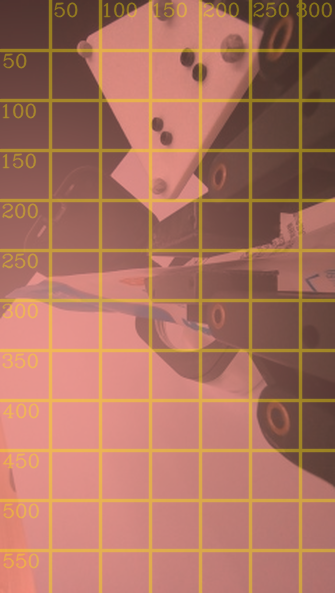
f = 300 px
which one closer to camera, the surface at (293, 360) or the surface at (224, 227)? The surface at (293, 360)
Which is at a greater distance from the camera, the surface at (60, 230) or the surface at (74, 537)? The surface at (74, 537)
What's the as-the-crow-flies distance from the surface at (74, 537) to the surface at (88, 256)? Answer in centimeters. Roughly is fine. Roughly 26 centimeters
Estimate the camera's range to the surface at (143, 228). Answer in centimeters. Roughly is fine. Roughly 20 centimeters
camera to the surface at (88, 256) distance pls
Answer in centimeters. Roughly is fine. Roughly 19 centimeters
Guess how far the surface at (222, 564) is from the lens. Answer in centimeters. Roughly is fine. Roughly 20 centimeters
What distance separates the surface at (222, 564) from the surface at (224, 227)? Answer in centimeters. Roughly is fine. Roughly 23 centimeters
